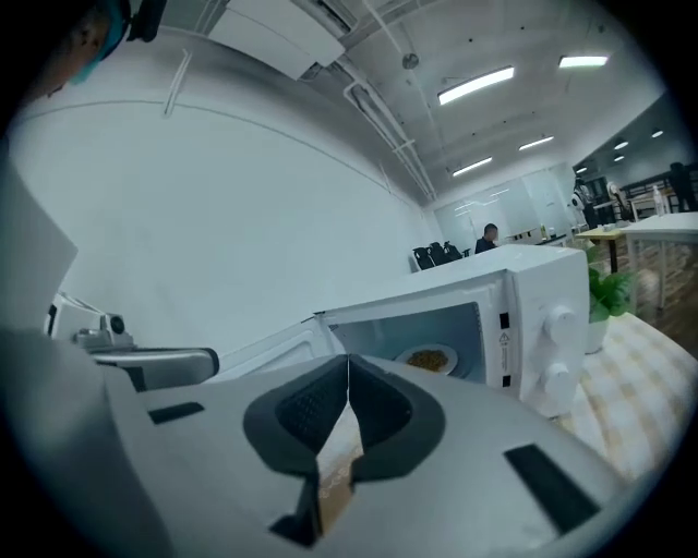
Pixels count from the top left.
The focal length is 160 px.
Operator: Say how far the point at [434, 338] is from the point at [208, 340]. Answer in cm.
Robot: Approximately 69.4 centimetres.
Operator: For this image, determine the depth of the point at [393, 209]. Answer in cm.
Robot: It's roughly 215.3 centimetres from the lens.
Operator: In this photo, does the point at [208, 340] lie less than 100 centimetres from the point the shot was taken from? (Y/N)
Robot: Y
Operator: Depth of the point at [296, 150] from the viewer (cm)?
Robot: Close to 95.5 centimetres.
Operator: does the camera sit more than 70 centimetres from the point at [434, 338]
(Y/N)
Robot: N
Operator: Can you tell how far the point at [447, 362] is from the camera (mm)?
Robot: Somewhere near 312 millimetres.
